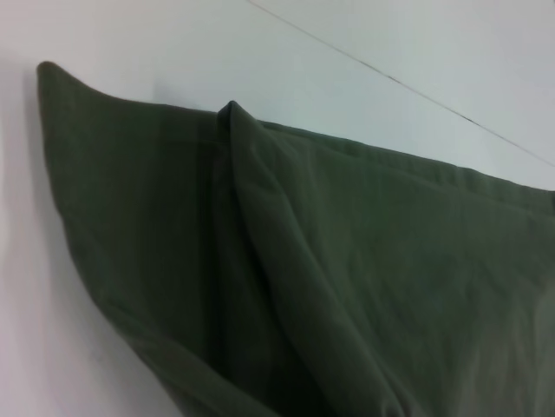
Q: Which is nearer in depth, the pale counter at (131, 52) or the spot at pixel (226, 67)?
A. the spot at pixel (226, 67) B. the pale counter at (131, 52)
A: B
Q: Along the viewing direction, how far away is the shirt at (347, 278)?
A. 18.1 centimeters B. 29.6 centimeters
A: B
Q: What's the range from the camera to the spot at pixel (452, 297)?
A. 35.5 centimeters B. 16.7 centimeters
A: A
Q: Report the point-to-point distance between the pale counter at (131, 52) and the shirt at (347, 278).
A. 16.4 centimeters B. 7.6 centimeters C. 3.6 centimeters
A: A
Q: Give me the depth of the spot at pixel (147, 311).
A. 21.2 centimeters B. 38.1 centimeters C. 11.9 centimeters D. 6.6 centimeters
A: A
